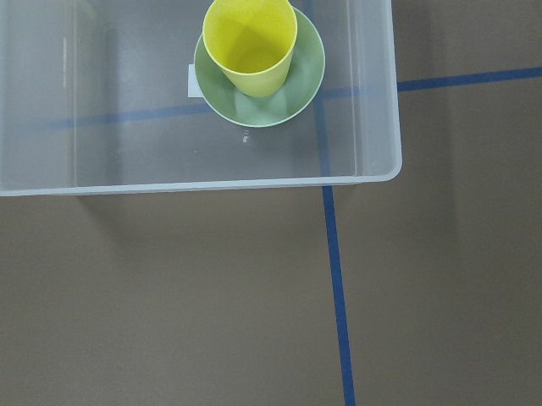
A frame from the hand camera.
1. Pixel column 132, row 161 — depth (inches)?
16 in
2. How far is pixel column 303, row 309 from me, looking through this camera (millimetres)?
388 mm
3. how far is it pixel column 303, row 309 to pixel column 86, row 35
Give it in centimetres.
36 cm
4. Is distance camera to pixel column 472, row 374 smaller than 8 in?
no
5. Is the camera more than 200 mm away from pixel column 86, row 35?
yes
